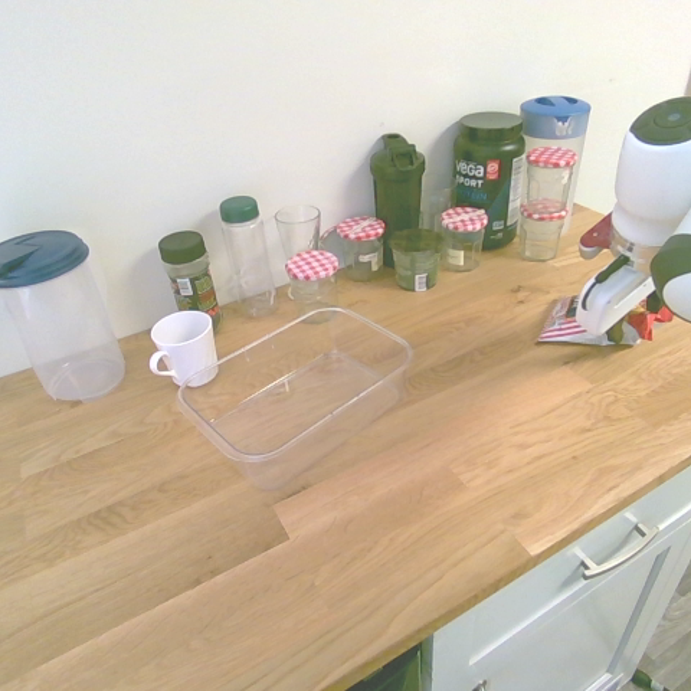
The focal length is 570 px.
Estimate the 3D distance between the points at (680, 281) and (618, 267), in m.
0.15
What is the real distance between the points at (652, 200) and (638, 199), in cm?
1.3
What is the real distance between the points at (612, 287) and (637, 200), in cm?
11.3
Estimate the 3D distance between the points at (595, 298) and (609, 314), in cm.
3.7
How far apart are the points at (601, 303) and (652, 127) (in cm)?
19.5
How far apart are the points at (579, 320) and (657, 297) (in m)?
0.17
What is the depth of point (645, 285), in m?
0.67
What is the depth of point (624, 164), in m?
0.54
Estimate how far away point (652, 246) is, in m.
0.59
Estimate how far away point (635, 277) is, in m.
0.64
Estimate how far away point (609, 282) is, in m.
0.64
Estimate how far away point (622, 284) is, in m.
0.63
